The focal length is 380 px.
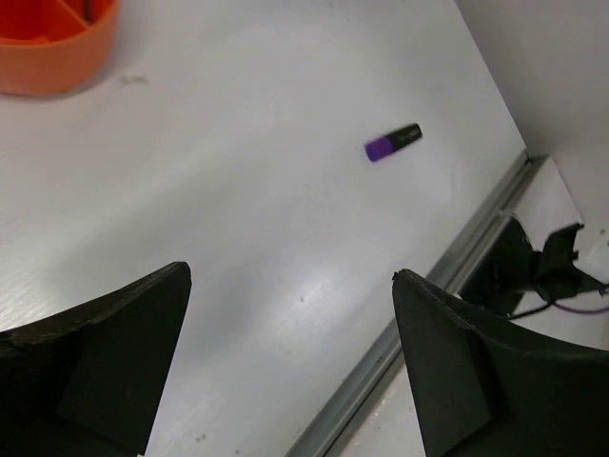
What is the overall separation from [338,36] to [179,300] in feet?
1.48

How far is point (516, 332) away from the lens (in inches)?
3.24

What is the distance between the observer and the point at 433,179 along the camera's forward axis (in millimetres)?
547

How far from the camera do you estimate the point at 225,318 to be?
367mm

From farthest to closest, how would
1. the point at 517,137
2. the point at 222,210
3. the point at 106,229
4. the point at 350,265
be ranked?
1. the point at 517,137
2. the point at 350,265
3. the point at 222,210
4. the point at 106,229

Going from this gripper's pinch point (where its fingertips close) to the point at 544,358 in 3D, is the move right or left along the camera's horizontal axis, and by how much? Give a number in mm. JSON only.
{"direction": "right", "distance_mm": 43}

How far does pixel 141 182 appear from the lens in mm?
341

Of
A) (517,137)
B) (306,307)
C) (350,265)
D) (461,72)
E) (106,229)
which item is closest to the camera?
(106,229)

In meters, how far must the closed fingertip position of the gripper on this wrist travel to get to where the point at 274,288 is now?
0.25

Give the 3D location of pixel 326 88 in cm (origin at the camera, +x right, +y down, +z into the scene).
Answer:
(2.8, -17.9, 46.4)

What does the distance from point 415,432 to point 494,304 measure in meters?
0.23

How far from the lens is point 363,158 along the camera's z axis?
482 mm

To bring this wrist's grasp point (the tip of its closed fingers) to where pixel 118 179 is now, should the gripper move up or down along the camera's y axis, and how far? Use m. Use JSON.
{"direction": "up", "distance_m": 0.063}

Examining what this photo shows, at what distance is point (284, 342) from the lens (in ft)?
1.30

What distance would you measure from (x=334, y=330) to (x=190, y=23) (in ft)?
1.20

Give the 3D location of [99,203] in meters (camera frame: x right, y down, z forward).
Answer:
(-0.178, -0.025, 0.321)

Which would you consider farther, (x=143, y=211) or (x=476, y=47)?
(x=476, y=47)

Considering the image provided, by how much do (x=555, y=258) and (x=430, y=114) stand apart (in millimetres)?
266

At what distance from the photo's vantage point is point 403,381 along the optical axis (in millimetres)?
467

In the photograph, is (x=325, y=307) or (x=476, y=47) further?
(x=476, y=47)

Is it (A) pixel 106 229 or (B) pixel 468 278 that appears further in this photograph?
(B) pixel 468 278

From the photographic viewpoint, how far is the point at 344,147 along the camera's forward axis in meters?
0.47

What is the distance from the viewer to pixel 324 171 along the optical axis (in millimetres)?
448

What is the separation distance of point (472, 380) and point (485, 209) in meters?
0.60

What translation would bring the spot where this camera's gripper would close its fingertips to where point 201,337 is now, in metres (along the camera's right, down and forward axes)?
(-0.092, 0.083, 0.203)

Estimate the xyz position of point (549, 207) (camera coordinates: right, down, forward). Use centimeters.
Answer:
(46.1, -4.7, 69.8)

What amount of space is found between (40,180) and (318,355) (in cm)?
31.4
